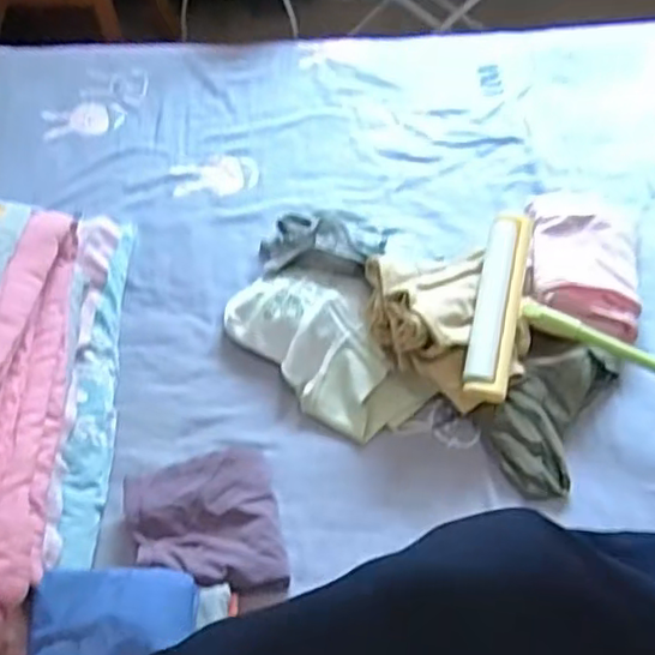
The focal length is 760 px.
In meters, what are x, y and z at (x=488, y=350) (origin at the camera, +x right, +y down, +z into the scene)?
(0.215, 0.034, 1.021)

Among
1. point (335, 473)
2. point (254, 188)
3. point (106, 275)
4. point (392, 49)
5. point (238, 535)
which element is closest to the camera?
point (238, 535)

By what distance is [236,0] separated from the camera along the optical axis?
2.139 meters

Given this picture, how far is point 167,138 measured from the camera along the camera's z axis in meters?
1.414

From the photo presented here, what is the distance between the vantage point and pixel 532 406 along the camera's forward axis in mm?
1018

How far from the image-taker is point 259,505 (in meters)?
0.985

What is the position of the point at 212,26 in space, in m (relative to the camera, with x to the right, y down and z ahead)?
(-0.303, -0.782, 2.145)

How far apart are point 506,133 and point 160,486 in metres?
0.845

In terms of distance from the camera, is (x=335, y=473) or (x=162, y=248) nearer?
(x=335, y=473)

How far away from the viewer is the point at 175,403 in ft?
3.718

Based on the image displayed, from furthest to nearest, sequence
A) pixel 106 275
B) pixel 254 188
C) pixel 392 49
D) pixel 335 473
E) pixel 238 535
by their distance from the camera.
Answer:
1. pixel 392 49
2. pixel 254 188
3. pixel 106 275
4. pixel 335 473
5. pixel 238 535

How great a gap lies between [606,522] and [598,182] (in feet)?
1.968

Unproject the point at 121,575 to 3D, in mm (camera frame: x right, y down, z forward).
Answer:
(-241, 290, 864)

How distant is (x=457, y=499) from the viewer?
3.398 feet

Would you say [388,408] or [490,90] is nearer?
[388,408]

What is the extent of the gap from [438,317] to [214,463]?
1.165ft

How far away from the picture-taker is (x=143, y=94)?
4.825 feet

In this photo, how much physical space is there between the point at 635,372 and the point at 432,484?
0.322m

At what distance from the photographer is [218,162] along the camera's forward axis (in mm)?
1376

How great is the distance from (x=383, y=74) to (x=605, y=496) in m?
0.881

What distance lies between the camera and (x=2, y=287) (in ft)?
3.043

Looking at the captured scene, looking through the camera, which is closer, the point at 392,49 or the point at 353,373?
the point at 353,373

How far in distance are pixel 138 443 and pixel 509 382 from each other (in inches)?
20.93
